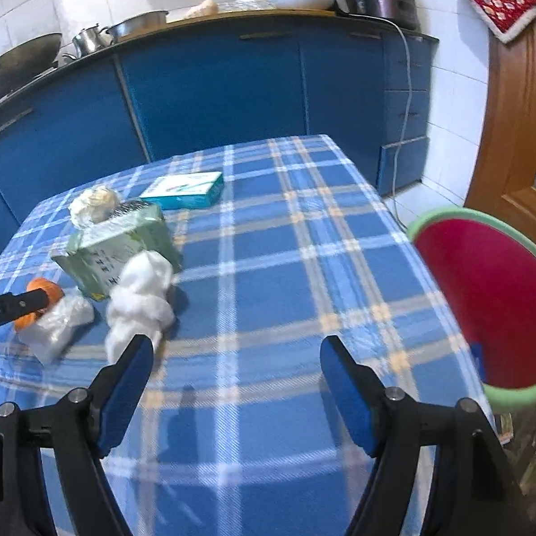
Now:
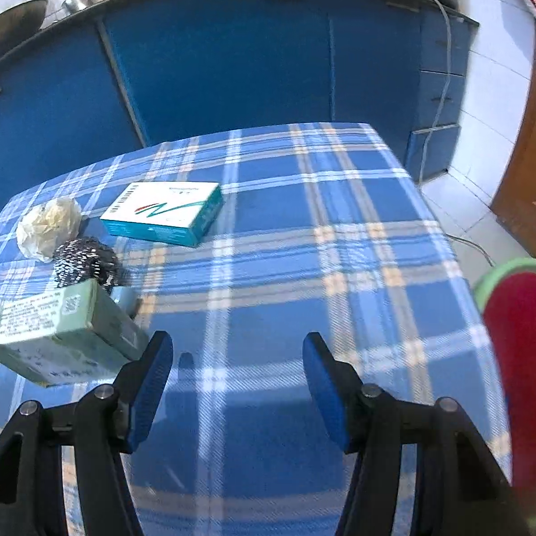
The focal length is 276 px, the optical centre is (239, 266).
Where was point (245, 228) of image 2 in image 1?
[241, 196]
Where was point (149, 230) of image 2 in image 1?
[177, 200]
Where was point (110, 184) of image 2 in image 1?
[137, 183]
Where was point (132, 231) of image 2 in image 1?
[163, 204]
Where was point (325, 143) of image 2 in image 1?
[293, 148]
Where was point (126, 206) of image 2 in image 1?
[158, 188]
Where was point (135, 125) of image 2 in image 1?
[144, 147]
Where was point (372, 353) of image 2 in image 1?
[324, 247]
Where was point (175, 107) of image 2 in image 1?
[177, 132]
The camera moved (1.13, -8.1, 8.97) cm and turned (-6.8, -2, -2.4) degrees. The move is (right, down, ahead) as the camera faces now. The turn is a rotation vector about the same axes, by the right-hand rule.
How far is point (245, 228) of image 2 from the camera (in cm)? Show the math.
Match in image 1: (241, 196)
Lens distortion: small
Without the rotation = (241, 196) rotated by (6.8, 2, 2.4) degrees = (255, 160)
Shift in y = 160 - 228 = -68 px
Pixels from centre = 160 - 266 = -106 px
Depth = (focal length * move down - pixels from centre * move ahead) / shift = (276 * (-8.1) - (-106) * 8.97) / (-68) = (-2235.6 - (-950.82)) / (-68) = -1284.78 / (-68) = 18.9 cm
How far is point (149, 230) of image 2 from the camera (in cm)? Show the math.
Match in image 1: (177, 200)
Lens distortion: small
Without the rotation = (177, 200) rotated by (6.8, 2, 2.4) degrees = (189, 162)
Shift in y = 162 - 230 = -68 px
Pixels from centre = 162 - 266 = -104 px
Depth = (focal length * move down - pixels from centre * move ahead) / shift = (276 * (-8.1) - (-104) * 8.97) / (-68) = (-2235.6 - (-932.88)) / (-68) = -1302.72 / (-68) = 19.2 cm
